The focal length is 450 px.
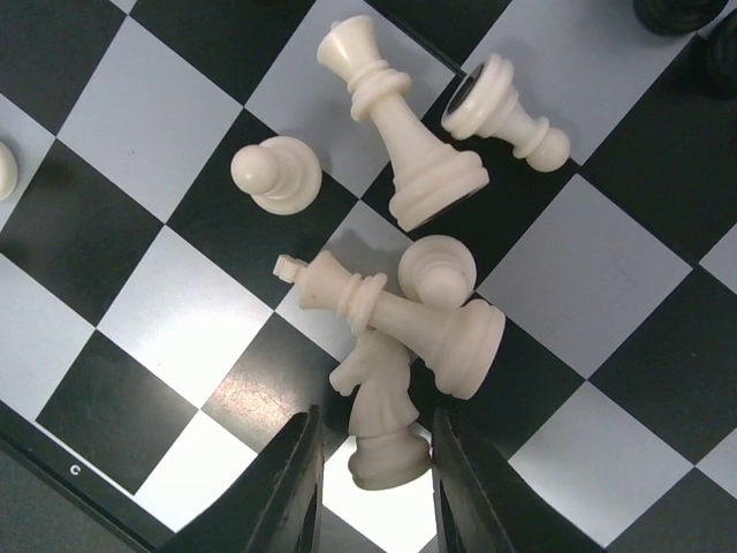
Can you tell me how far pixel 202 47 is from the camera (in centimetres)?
9.4

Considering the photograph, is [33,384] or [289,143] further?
[33,384]

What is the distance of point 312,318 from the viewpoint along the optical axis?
0.331ft

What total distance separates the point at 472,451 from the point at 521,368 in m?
0.034

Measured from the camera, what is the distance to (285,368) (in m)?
0.104

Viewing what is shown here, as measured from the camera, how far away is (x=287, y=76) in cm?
9.3

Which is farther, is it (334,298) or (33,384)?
(33,384)

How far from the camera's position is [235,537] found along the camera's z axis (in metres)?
0.051

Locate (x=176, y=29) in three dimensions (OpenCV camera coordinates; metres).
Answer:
(-0.039, -0.052, 0.094)

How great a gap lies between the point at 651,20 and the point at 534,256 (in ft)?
0.158

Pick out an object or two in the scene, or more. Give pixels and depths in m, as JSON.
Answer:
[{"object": "fallen king", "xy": [403, 311], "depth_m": 0.087}, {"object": "pawn", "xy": [438, 271], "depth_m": 0.076}, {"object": "white knight", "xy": [386, 444], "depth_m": 0.092}]

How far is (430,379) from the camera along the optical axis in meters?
0.101

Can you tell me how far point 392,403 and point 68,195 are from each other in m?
0.087

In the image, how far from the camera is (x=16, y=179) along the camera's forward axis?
0.336 ft

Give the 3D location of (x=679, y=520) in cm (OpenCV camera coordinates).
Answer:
(7.2, 5.5, 10.1)

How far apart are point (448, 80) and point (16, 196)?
101 millimetres

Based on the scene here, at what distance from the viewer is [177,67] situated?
0.312ft
